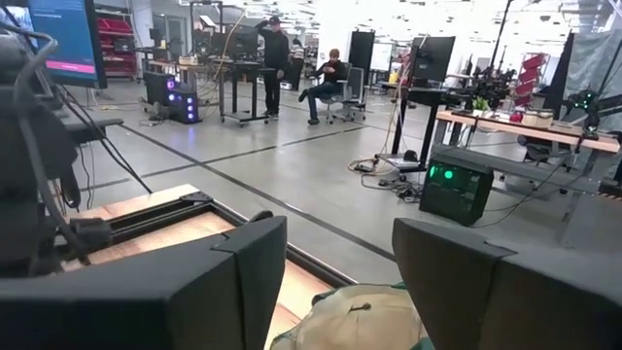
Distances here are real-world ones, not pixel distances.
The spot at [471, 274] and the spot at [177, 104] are 16.9 ft apart.
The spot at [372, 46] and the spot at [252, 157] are 9.5 ft apart.
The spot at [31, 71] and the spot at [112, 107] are 18.2 ft apart.
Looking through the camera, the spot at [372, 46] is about 16.8 ft away.
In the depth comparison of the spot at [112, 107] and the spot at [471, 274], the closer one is the spot at [471, 274].
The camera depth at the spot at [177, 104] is 15.4 ft.
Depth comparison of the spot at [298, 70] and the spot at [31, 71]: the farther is the spot at [298, 70].
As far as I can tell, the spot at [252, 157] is 12.0 ft from the camera.
